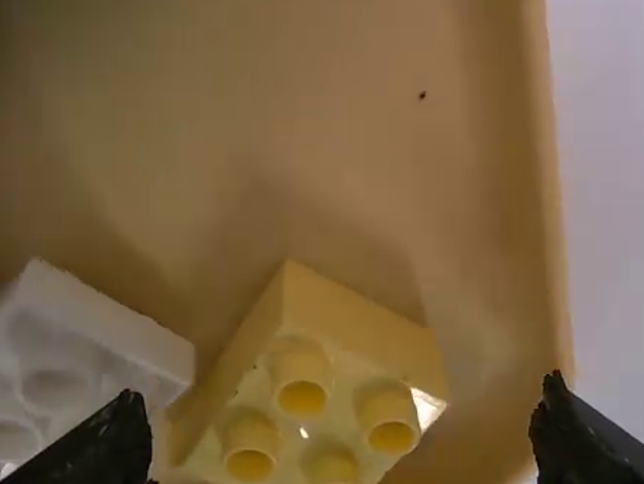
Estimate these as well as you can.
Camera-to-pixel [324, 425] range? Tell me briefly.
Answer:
Along the camera's viewing axis, pixel [324, 425] is 0.097 m out.
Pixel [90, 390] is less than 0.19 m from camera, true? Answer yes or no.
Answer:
Yes.
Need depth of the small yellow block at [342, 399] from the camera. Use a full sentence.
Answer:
The distance from the camera to the small yellow block at [342, 399] is 0.094 m.
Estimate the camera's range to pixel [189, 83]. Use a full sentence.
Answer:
The estimated depth of pixel [189, 83] from the camera is 0.086 m.
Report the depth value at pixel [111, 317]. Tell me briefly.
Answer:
The image puts pixel [111, 317] at a depth of 0.094 m.
